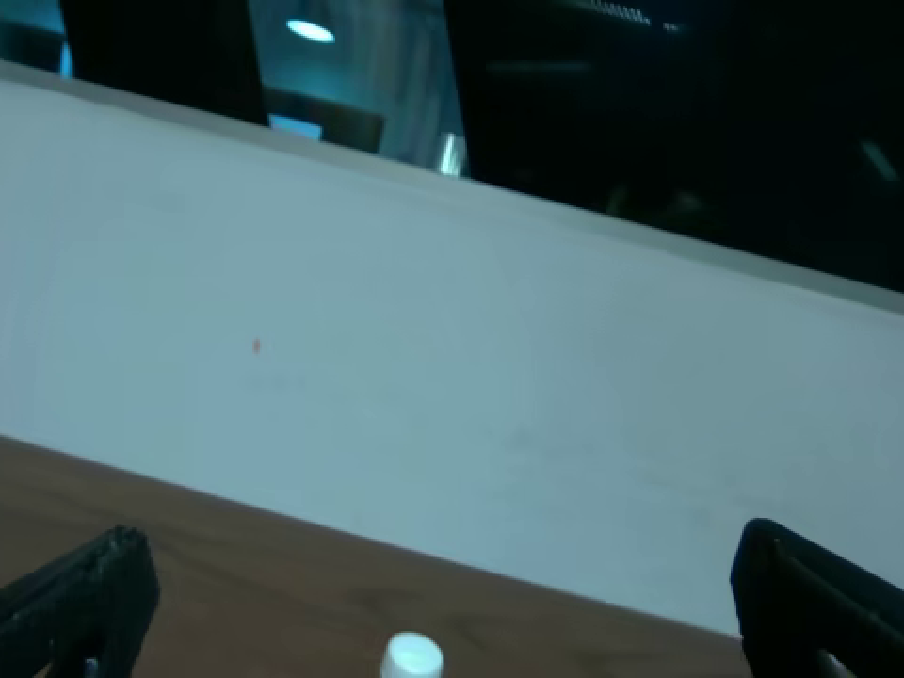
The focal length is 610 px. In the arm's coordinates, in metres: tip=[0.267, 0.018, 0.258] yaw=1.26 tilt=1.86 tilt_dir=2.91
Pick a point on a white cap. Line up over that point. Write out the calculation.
White cap: pixel (415, 646)
Where the gripper would land: below the picture
Error right in the picture ≈ 0.038 m
Error up in the picture ≈ 0.196 m
Picture right, in the arm's axes = (cos(yaw), sin(yaw)) = (cos(1.26), sin(1.26)) = (0.306, 0.952)
Picture up, in the arm's axes = (-sin(yaw), cos(yaw)) = (-0.952, 0.306)
Move = error right × picture right + error up × picture up = 0.038 × (0.306, 0.952) + 0.196 × (-0.952, 0.306) = (-0.175, 0.096) m
Goal = tip + move = (0.267, 0.018) + (-0.175, 0.096) = (0.092, 0.114) m
Distance to move = √((-0.175)² + 0.096²) = 0.200 m
Lined up before moving (within 0.02 m)? 0.200 ≥ 0.02, so no
